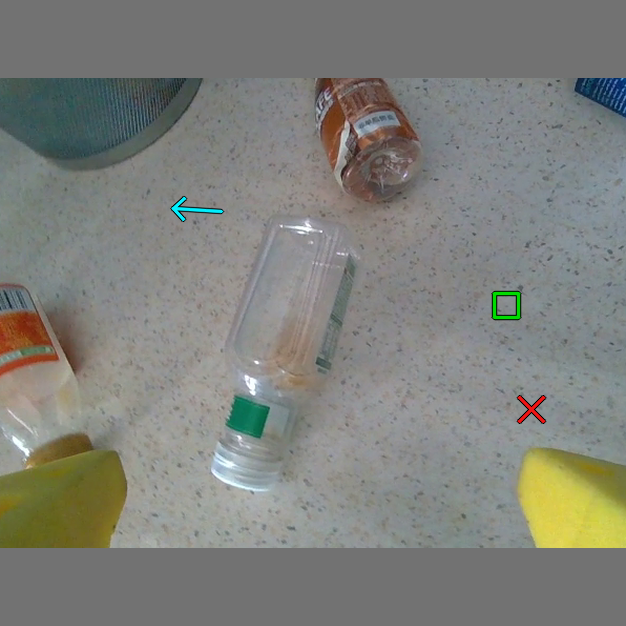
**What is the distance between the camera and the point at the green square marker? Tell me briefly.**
26.3 centimetres from the camera.

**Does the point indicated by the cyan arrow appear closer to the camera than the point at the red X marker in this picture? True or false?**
False

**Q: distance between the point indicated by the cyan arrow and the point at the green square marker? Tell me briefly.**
The distance is about 27.6 centimetres.

